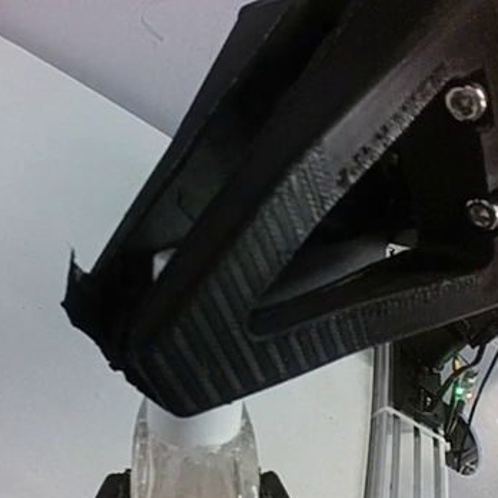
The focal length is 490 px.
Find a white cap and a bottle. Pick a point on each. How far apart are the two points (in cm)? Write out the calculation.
White cap: at (209, 430), depth ~ 7.6 cm
Bottle: at (193, 465), depth ~ 7.4 cm
Difference across the image ~ 0.6 cm
Depth difference = 7.6 - 7.4 = 0.2 cm
Distance = sqrt(difference across the image**2 + depth difference**2) = sqrt(0.6**2 + 0.2**2) = 0.6 cm
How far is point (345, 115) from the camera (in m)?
0.059
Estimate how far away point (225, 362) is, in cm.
6.4
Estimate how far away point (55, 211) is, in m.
0.444
